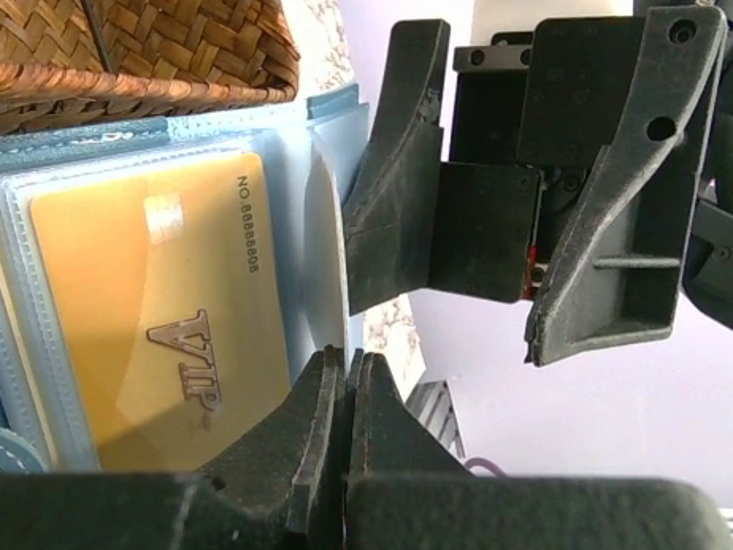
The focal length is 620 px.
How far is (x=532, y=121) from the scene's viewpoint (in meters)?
0.211

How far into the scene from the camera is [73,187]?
0.125 meters

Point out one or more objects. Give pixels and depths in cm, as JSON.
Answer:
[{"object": "gold credit card", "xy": [168, 313], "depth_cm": 14.2}]

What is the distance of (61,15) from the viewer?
0.225m

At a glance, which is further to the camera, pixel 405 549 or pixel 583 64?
pixel 583 64

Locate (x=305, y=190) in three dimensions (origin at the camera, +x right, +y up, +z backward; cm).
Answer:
(-1.6, 2.2, -16.4)

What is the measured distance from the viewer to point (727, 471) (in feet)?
1.997

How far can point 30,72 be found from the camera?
102 millimetres

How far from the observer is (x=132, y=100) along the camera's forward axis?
134 millimetres

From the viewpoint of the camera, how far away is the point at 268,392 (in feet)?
0.526

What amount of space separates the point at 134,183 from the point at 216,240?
23 millimetres

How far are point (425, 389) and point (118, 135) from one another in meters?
0.526

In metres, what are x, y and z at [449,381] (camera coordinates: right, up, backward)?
(0.091, -0.116, -0.676)

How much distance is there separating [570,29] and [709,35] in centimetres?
4.4

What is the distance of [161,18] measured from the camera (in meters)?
0.232

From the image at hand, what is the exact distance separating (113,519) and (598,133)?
19.9 cm

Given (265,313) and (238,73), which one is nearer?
(265,313)

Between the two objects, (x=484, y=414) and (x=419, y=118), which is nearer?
(x=419, y=118)
